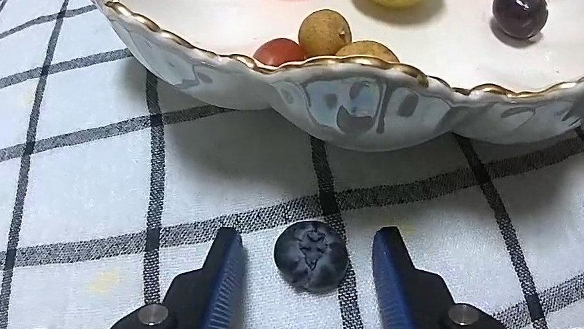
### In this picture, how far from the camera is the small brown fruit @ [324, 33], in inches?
roughly 6.1 inches

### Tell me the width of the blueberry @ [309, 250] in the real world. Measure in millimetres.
roughly 22 millimetres

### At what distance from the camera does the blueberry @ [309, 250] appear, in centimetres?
roughly 11.3 centimetres

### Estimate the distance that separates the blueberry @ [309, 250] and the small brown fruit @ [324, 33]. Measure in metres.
roughly 0.082 metres

